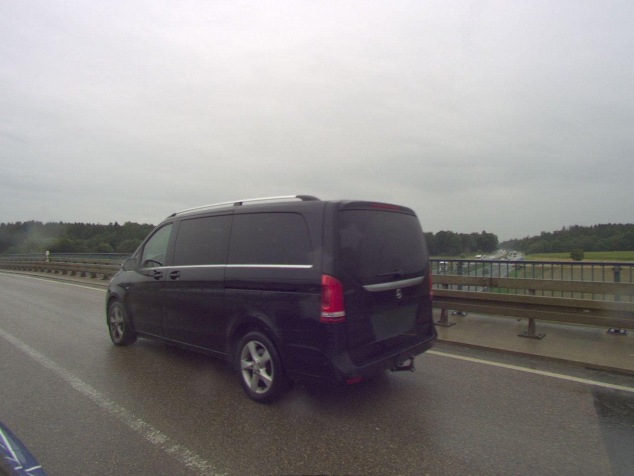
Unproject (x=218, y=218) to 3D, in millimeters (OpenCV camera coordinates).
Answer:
(-1076, -208, 4330)

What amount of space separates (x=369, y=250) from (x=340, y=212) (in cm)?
36

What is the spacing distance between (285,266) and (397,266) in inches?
42.5

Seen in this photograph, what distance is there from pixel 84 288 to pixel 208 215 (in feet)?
35.7

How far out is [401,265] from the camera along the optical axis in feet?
8.66

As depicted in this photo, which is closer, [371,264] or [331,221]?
[371,264]

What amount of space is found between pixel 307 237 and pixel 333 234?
0.34 meters

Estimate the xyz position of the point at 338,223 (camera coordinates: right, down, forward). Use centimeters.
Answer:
(17, -11, 296)

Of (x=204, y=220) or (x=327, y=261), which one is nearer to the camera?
(x=327, y=261)

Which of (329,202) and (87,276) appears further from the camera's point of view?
(87,276)

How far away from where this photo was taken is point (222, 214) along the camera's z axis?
14.0 ft

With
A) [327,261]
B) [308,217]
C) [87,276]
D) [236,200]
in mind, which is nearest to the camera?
[327,261]

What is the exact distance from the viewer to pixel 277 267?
3457 millimetres

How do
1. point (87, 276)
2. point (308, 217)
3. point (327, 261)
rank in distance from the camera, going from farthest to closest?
point (87, 276), point (308, 217), point (327, 261)

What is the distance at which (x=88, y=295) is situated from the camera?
11.2 metres

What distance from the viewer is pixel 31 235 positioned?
186ft

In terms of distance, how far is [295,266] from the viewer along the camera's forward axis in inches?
130

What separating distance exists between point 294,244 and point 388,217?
847 millimetres

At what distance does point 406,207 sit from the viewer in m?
2.71

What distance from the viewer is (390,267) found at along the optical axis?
270cm

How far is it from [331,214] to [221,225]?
144cm

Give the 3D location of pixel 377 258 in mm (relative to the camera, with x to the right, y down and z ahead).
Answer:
(420, 140, 2734)

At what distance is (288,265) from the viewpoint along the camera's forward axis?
334 cm
